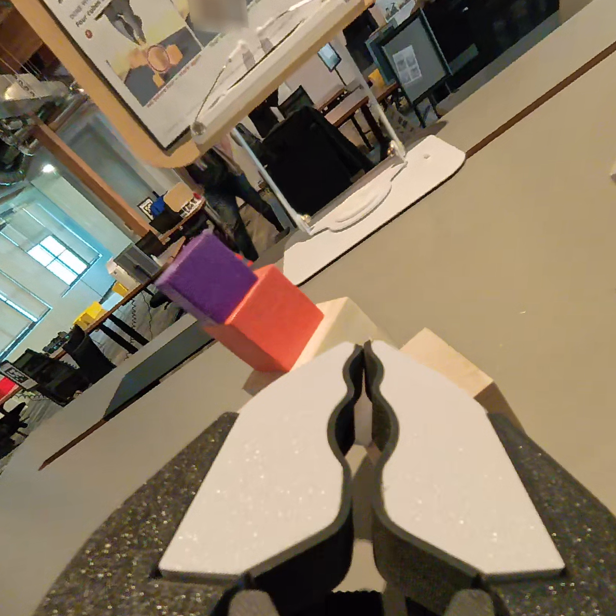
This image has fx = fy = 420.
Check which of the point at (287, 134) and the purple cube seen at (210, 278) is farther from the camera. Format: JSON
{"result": "point at (287, 134)"}

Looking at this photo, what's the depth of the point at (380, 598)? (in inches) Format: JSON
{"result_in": 5.8}

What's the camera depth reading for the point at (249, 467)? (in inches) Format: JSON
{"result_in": 3.2}

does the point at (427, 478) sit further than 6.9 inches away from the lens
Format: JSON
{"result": false}

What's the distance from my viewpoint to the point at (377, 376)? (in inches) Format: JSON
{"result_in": 4.3}

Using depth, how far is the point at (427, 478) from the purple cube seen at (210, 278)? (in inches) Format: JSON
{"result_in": 3.6}

